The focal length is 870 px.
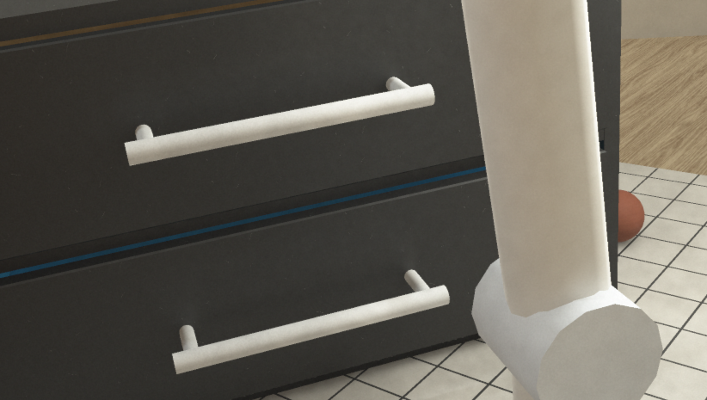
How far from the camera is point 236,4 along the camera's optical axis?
2.373 ft

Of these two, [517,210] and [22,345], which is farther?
[22,345]

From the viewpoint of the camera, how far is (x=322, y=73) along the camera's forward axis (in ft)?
1.494

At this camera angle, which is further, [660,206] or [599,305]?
[660,206]

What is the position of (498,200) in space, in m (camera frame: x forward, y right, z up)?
(0.341, 0.057, 0.000)

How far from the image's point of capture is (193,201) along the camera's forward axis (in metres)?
0.460

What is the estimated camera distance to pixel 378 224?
0.497m

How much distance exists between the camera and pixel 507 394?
506 millimetres

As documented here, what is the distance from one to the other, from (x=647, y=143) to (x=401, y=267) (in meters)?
2.460

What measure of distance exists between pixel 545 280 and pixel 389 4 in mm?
182

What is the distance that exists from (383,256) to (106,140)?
170 millimetres

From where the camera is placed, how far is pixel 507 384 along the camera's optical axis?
51.5 cm

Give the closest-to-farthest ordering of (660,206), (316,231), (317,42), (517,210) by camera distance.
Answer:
(517,210)
(317,42)
(316,231)
(660,206)

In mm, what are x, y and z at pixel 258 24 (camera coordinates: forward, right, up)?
(437, -48, 88)

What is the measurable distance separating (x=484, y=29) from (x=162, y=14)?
0.629ft

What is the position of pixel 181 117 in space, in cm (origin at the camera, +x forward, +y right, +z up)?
(44.2, -8.7, 4.2)

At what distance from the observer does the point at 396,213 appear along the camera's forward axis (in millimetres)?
498

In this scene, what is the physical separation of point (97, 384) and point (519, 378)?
243 mm

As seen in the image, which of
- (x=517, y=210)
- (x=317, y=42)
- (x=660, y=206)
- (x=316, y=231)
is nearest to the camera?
(x=517, y=210)

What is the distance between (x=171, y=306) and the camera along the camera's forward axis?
18.80 inches

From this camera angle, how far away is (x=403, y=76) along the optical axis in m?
0.470

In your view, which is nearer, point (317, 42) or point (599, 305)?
point (599, 305)

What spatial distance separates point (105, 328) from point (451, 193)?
0.678 ft
